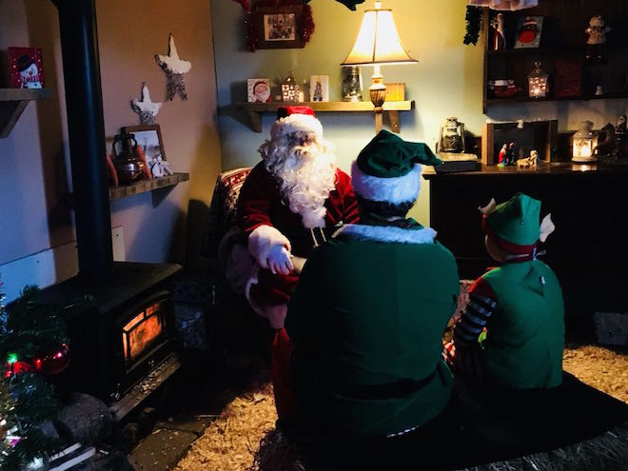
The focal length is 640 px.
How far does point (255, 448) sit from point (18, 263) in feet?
3.93

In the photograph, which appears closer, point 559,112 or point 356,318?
point 356,318

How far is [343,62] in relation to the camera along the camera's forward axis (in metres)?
3.69

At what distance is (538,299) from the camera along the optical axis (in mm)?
2075

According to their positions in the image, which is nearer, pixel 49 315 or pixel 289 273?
pixel 49 315

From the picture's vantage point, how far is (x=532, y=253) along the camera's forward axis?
2126mm

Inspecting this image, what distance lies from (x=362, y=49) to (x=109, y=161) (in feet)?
5.11

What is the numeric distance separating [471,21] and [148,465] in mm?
2814

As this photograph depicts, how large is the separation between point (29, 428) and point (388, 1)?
10.5 ft

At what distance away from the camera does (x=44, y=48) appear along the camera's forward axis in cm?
262

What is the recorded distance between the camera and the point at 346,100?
4001 mm

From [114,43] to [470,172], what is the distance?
1.94 metres

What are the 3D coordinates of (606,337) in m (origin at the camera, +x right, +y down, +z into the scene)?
(1.55, 0.54, 3.41)

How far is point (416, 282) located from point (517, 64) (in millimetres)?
2484

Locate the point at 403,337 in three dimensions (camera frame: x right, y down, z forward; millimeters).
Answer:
(246, 278, 1755)

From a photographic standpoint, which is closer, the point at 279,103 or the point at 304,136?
the point at 304,136

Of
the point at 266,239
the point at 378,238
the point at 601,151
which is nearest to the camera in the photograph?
the point at 378,238

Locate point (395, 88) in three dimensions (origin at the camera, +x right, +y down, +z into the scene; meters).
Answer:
(0.50, -0.90, 3.91)

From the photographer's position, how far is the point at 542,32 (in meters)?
3.65

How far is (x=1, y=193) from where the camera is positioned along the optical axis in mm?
2434

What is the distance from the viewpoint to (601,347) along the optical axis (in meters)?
3.39

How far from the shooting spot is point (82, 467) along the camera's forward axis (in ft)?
6.84

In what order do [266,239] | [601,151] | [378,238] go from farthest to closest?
[601,151]
[266,239]
[378,238]
